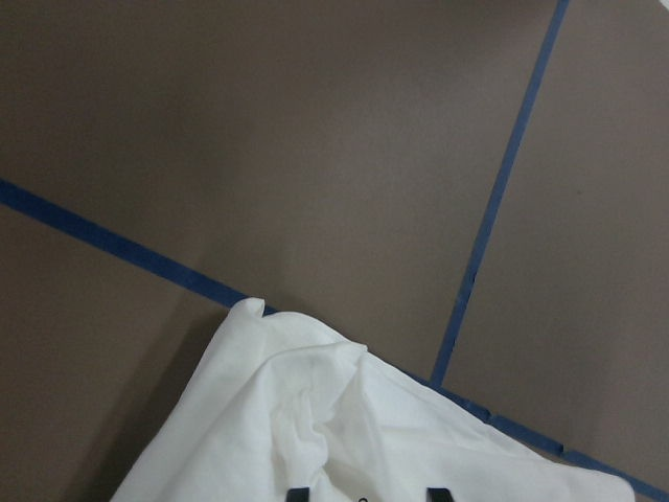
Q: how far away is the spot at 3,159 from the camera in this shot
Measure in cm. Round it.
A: 22
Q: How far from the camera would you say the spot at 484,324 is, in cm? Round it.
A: 33
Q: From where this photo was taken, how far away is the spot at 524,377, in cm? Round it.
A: 35
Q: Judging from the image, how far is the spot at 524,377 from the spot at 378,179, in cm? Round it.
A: 18
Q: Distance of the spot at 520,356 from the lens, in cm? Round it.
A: 35
